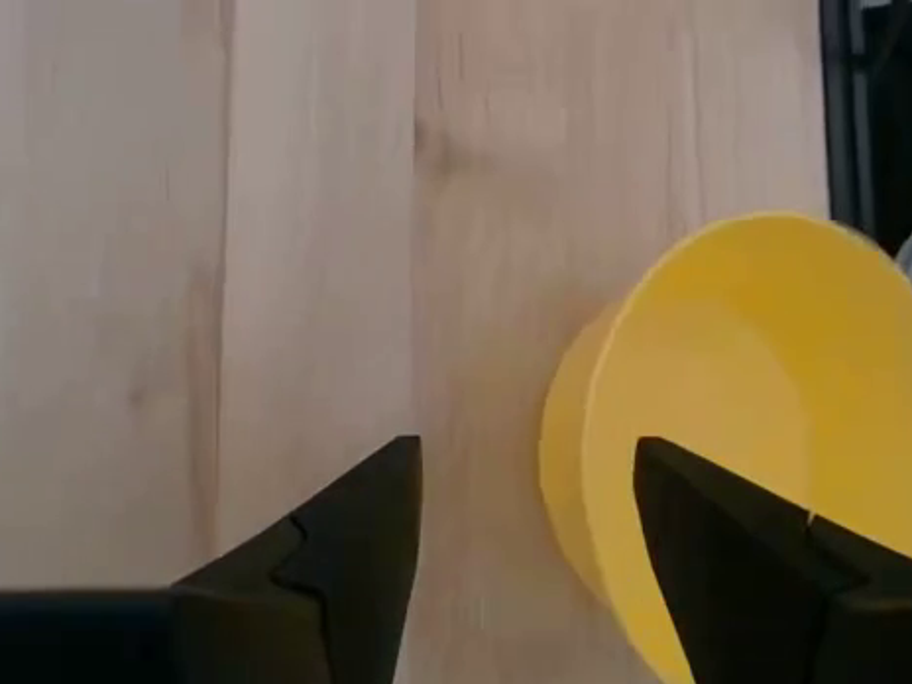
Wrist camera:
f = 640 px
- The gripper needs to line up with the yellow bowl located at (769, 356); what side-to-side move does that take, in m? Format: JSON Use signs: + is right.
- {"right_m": 0.09}
